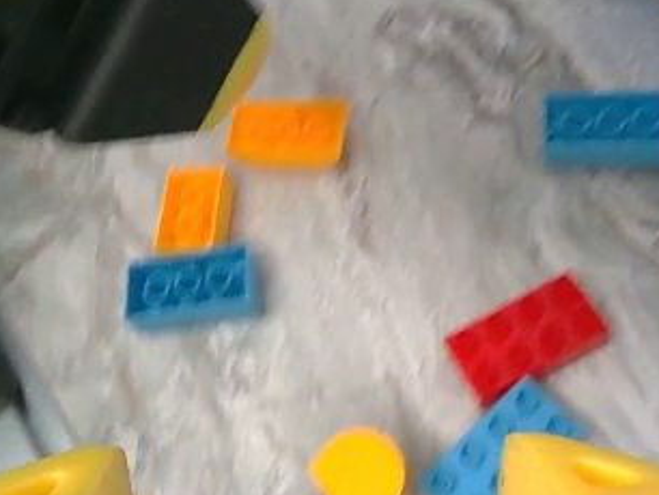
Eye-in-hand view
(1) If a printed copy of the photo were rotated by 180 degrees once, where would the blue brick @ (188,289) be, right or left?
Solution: Right
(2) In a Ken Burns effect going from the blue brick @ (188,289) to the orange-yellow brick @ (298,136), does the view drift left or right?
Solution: Right
